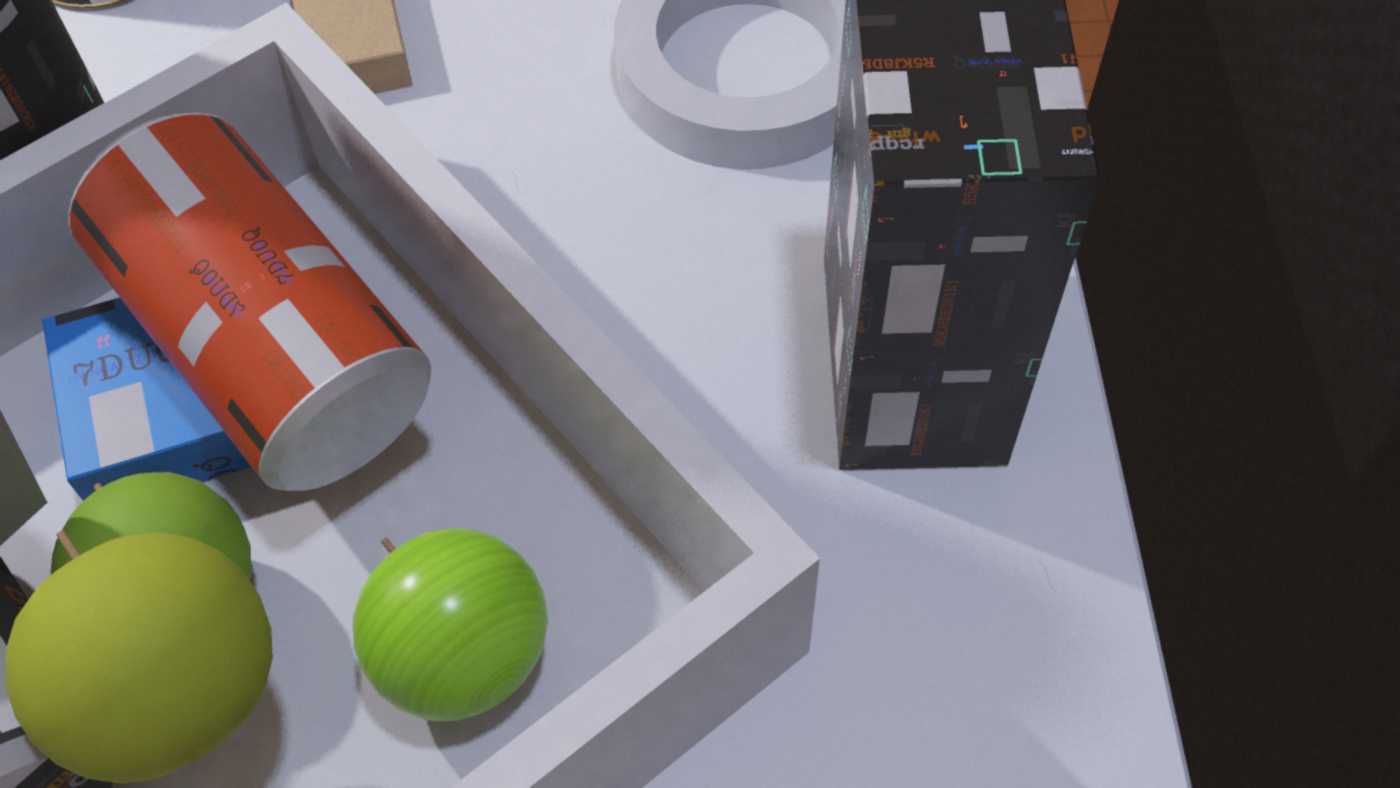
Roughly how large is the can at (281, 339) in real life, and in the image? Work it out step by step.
Actual size ≈ 13.3 cm
Opposite edges: (119, 137), (375, 456)
Size in the image = √((375 − 119)² + (456 − 137)²) = 409 px
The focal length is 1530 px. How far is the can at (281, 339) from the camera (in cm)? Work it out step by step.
Depth = focal length × actual size ÷ size in the image = 1530 × 13.3 ÷ 409 = 49.8 cm
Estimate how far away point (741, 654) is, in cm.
46.7
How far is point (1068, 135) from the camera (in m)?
0.42
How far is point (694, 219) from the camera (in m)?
0.61
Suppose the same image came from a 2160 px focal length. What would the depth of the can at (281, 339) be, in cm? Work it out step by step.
Depth = focal length × actual size ÷ size in the image = 2160 × 13.3 ÷ 409 = 70.2 cm
